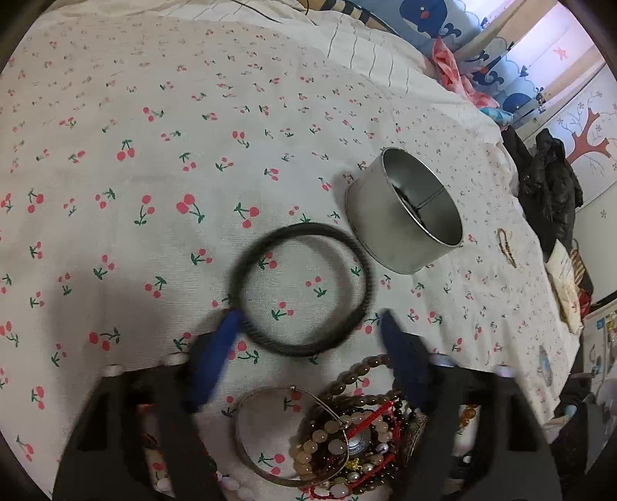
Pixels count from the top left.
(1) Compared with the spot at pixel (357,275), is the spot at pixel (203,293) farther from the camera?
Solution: no
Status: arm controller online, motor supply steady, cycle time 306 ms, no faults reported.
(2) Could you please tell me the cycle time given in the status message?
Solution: 306 ms
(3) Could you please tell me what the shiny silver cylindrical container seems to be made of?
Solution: Metal
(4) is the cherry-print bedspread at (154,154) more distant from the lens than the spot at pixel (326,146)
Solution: no
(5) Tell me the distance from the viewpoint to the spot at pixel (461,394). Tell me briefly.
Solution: Maybe 5.7 centimeters.
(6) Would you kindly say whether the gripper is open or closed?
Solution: It is open
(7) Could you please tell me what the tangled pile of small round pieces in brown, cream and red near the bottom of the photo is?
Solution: It looks like a pile of beaded jewellery.
